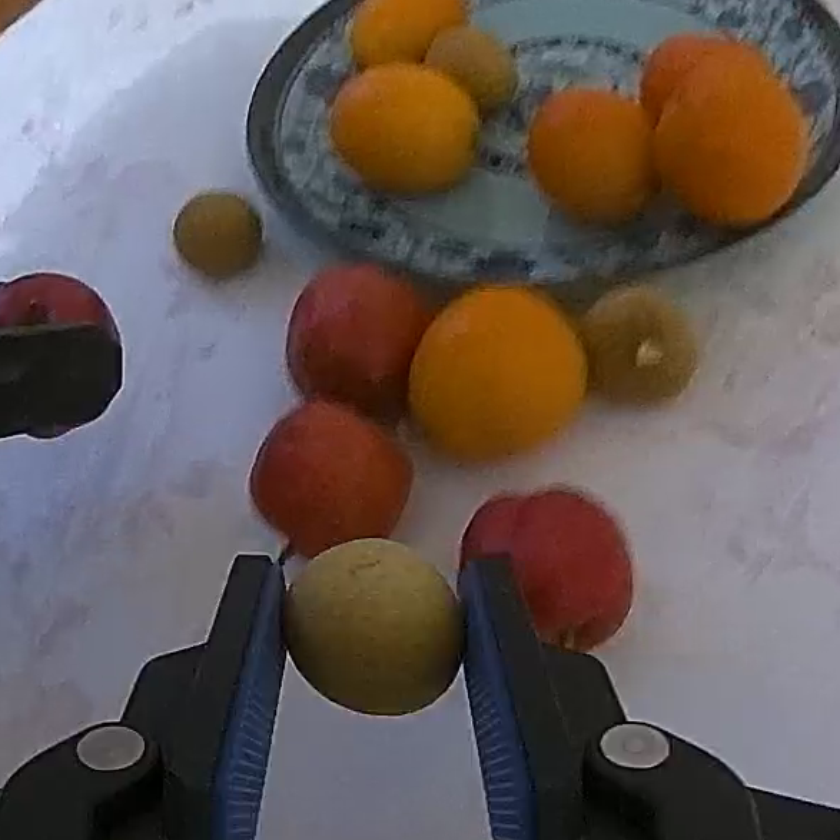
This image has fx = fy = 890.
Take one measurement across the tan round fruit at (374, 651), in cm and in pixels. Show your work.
Actual size ≈ 2.4 cm
Endpoints: (374, 538), (374, 716)
Size in pixels = 716 - 538 = 178 px
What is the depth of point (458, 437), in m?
0.173
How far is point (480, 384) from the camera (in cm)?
16.8
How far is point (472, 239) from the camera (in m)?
0.219
